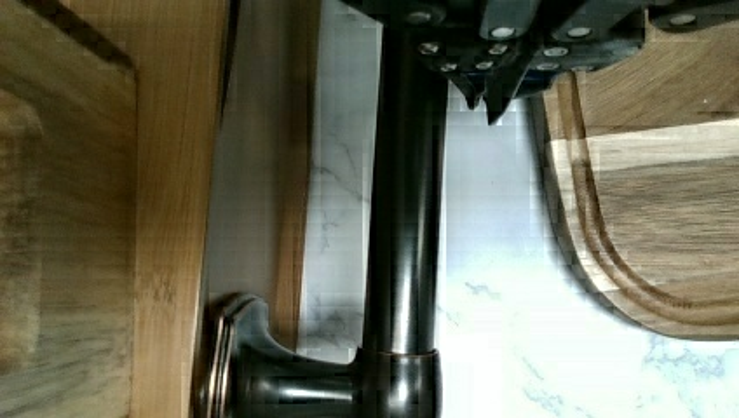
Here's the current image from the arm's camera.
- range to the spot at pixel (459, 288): 8.8 inches.
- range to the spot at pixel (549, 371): 8.6 inches.
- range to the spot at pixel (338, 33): 9.0 inches.
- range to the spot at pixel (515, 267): 8.8 inches.
